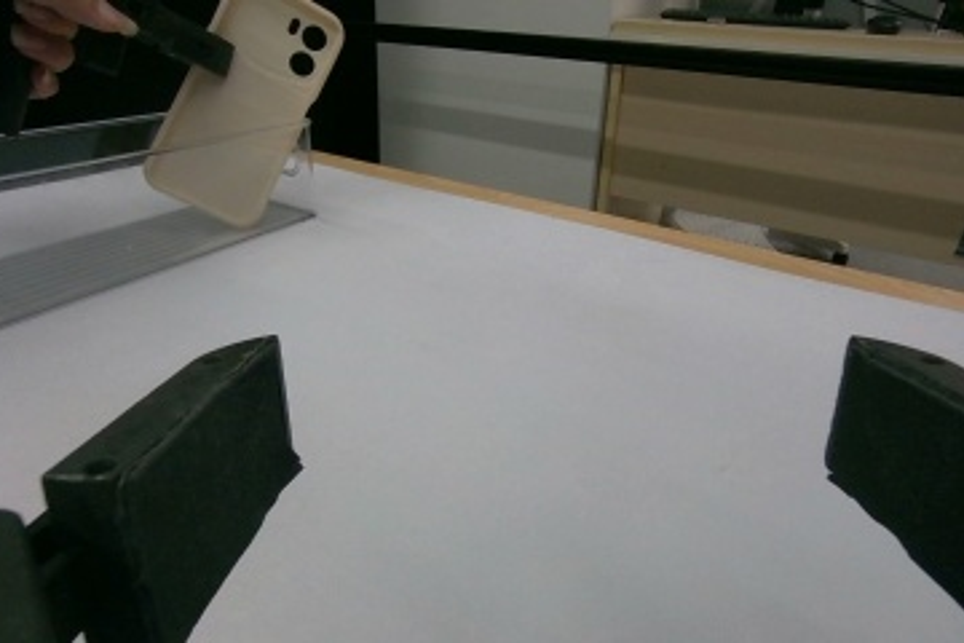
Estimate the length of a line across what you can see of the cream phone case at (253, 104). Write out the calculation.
Physical span ≈ 8.2 cm
Edges: (189, 74), (300, 127)
Apparent span = √((300 - 189)² + (127 - 74)²) = 123 px
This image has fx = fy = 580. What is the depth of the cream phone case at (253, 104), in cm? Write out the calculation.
Depth = focal length · physical span / apparent span = 580 · 8.2 / 123 = 38.7 cm
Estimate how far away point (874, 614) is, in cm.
17.5
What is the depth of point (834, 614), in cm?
17.5
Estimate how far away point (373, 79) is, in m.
1.541
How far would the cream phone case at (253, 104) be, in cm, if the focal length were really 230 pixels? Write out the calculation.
Depth = focal length · physical span / apparent span = 230 · 8.2 / 123 = 15.3 cm
